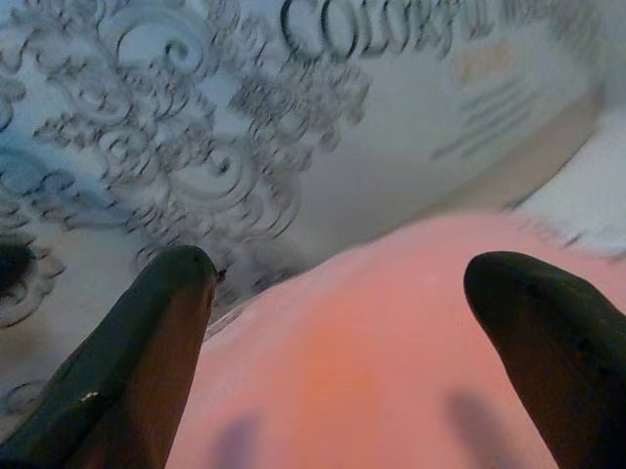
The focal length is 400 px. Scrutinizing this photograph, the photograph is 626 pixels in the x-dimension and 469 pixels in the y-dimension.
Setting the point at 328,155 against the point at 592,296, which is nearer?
the point at 592,296

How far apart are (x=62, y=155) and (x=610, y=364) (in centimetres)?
26.5

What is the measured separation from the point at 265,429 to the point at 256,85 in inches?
10.20

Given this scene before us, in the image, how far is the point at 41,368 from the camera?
0.746 ft

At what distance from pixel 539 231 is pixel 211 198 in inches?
9.27

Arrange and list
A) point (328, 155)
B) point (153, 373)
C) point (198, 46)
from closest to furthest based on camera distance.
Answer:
point (153, 373), point (198, 46), point (328, 155)

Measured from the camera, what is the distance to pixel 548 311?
0.073 metres

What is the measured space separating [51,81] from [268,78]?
0.157 metres

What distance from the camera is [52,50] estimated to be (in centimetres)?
23.0

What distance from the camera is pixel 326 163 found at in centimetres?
37.4

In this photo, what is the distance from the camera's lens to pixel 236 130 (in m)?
0.310

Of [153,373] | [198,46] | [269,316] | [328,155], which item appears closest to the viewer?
[153,373]

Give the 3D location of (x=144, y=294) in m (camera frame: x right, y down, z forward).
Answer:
(-0.031, 0.012, 0.074)

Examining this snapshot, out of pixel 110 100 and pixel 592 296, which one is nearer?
pixel 592 296

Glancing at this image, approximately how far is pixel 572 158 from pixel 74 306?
859 mm

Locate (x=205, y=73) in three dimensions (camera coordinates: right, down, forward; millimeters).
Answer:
(-77, -117, 293)

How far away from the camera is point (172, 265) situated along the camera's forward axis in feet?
0.279

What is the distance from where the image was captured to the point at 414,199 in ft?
1.530

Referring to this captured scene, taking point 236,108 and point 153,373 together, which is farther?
point 236,108

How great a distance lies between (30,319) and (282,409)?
0.161 m

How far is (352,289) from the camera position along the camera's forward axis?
0.229 m

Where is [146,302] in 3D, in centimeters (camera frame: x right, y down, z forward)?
(-3.0, 1.3, 7.2)

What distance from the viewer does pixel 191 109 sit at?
28.6 centimetres
